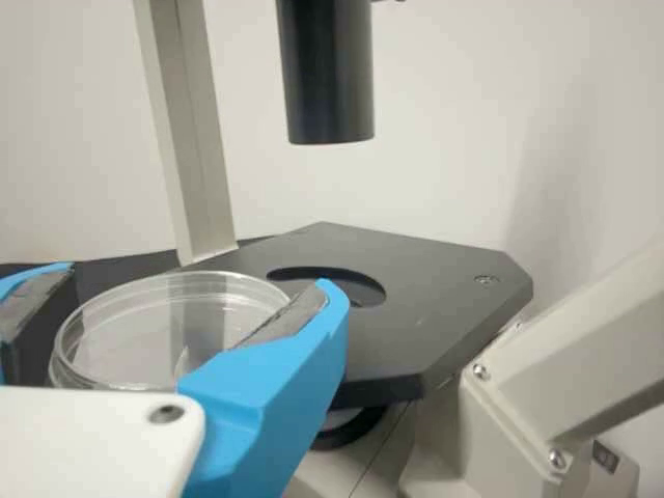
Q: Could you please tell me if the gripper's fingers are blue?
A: Yes, they are blue.
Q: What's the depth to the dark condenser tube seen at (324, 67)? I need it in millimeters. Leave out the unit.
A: 222
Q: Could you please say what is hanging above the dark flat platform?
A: A black cylinder
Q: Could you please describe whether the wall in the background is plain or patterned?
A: The wall is plain, with no visible pattern.
